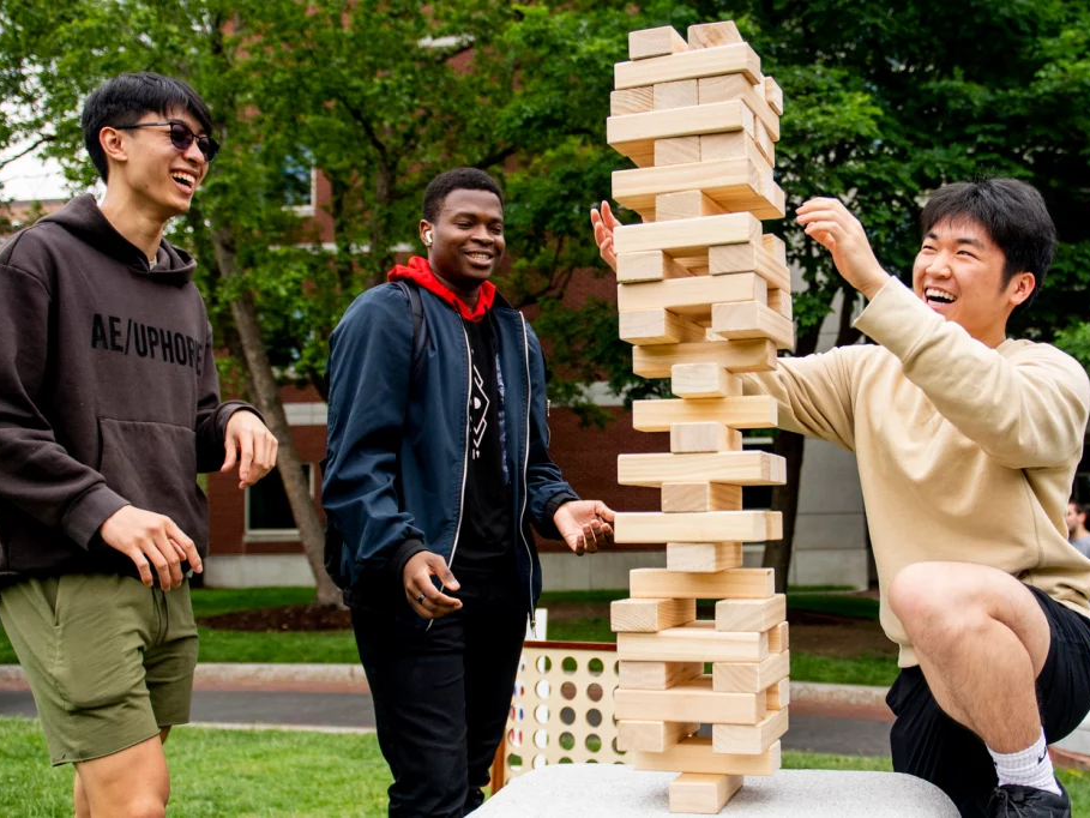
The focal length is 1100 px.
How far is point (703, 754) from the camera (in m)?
2.564
